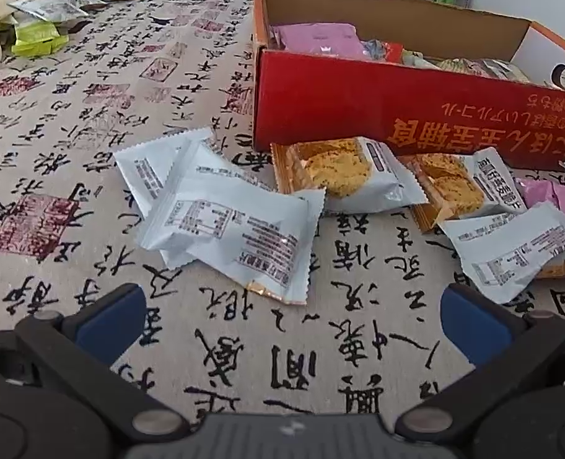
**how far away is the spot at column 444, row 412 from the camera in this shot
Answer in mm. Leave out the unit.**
64

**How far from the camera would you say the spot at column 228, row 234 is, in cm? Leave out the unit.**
19.3

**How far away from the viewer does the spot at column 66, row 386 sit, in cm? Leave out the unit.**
7.1

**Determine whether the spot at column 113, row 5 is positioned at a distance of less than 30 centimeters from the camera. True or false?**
false

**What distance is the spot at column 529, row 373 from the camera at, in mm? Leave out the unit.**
72

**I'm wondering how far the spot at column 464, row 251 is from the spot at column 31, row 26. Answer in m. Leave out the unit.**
0.437

